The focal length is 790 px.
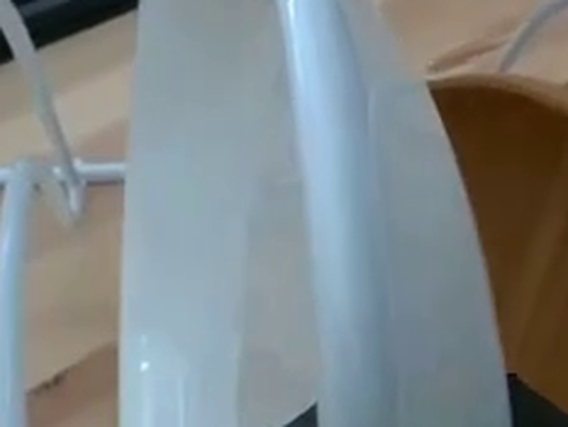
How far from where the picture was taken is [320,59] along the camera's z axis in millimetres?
70

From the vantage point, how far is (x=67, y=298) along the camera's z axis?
312 mm

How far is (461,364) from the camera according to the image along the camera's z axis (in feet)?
0.240

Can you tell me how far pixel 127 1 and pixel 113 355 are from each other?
7.39 inches

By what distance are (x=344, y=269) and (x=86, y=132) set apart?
12.26 inches

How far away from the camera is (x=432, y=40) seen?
40.7cm

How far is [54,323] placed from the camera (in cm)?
30.7

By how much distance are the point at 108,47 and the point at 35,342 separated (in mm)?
152

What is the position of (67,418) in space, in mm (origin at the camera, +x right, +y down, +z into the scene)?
(-79, 75, 287)

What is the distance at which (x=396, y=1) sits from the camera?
0.421m

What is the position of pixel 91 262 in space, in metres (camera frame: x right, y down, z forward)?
(-0.077, 0.020, 0.322)

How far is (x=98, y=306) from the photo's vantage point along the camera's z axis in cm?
31.3

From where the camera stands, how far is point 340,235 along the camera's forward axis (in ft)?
0.209

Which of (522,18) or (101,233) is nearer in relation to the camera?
(101,233)

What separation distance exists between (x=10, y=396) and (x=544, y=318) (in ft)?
0.630

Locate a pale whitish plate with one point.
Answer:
(298, 193)
